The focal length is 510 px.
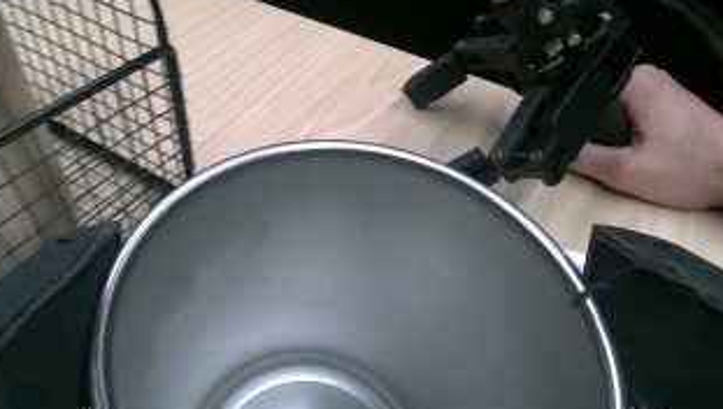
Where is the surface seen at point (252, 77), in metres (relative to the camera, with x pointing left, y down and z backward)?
(0.083, -0.095, -0.376)

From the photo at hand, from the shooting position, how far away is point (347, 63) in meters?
0.406

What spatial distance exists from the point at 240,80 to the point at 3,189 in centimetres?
20.8

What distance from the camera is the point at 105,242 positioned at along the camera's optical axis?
0.264 ft

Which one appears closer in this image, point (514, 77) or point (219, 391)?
point (219, 391)

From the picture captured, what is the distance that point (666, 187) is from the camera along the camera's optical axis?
1.045ft

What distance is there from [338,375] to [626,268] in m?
0.069

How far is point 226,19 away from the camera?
435mm

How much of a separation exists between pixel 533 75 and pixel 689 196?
131 mm

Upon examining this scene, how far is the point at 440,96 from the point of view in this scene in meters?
0.363

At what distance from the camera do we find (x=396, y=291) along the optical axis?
11.5 centimetres

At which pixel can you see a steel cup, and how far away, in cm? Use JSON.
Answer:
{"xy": [352, 326], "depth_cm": 12.1}

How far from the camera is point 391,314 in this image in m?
0.117

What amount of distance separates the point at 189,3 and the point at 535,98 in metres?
0.330

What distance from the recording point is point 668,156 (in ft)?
1.027

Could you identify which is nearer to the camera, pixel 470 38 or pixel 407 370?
pixel 407 370

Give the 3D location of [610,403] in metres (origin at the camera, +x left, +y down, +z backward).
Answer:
(-0.039, 0.031, -0.082)

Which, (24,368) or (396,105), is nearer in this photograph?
(24,368)
